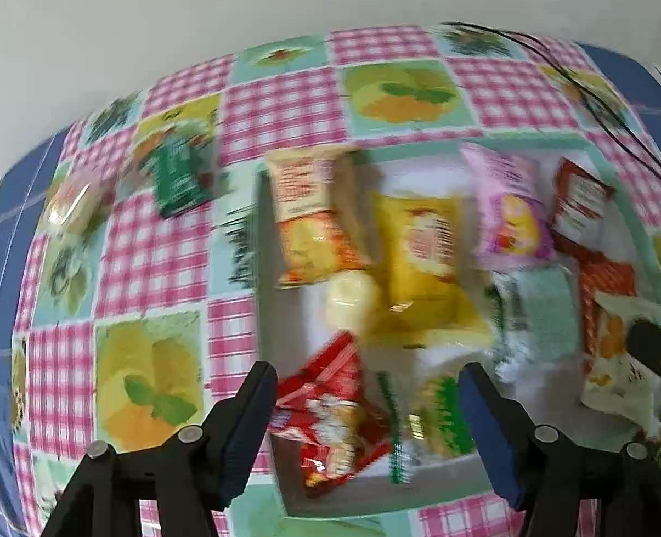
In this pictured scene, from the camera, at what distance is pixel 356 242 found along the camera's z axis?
20.5cm

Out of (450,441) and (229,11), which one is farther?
(229,11)

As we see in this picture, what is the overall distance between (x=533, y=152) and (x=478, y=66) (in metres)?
0.149

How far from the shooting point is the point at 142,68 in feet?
1.203

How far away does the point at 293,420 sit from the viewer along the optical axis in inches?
5.91

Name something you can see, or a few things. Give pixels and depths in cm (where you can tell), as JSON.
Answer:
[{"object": "red wrapper", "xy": [328, 414], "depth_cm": 14.9}, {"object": "dark green packet", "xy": [178, 174], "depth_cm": 25.9}, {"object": "round clear-wrapped snack", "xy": [74, 203]}]

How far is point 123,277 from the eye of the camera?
258 mm

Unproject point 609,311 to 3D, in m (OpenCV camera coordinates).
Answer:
(0.180, 0.026, 0.163)

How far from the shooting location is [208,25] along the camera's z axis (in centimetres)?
33.7

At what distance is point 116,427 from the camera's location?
20.4cm

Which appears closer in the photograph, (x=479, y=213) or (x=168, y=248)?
(x=479, y=213)

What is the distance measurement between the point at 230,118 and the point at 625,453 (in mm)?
373

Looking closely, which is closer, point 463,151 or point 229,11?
point 463,151

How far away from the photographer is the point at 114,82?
37.0 centimetres

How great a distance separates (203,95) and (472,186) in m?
0.309

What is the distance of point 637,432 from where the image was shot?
0.143m

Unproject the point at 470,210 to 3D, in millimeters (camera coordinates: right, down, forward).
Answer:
(103, -44, 232)

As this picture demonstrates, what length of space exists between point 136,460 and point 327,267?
15.3 cm
